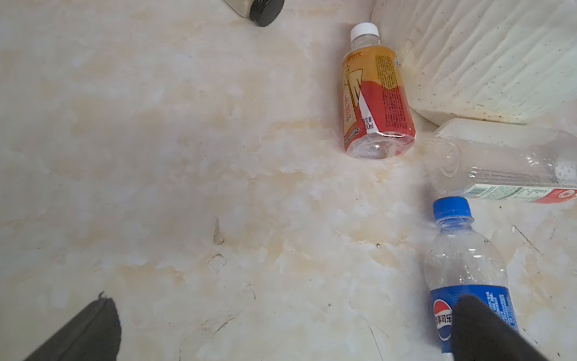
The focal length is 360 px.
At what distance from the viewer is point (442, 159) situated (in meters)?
0.325

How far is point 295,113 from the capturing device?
35.8 cm

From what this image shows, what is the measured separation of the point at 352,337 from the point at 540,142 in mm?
230

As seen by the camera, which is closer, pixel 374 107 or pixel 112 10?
pixel 374 107

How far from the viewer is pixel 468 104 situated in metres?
0.334

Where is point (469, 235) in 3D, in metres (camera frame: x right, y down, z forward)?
(0.144, 0.039, 0.302)

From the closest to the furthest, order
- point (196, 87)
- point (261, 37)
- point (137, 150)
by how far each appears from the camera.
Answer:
point (137, 150) → point (196, 87) → point (261, 37)

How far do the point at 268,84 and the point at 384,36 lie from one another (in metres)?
0.131

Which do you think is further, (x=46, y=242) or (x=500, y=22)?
(x=46, y=242)

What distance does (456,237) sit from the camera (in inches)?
11.92

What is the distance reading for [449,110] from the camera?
35.2cm

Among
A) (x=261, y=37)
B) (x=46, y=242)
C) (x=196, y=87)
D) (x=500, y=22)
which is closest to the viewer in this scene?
(x=500, y=22)

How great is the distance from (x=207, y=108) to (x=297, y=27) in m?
0.141

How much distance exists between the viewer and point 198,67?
35.4 cm

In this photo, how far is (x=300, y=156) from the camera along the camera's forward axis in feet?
1.131

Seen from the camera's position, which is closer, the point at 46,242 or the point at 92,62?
the point at 46,242

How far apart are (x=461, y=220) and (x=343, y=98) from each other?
14.2 centimetres

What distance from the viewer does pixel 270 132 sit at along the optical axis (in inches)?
13.66

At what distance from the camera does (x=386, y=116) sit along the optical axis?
1.018 feet

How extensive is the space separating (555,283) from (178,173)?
0.353 metres

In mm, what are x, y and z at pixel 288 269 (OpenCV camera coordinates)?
(0, 66, 314)

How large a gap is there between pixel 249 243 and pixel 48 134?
7.82 inches

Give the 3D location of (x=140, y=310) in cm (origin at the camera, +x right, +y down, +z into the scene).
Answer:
(-11.2, 8.9, 28.7)
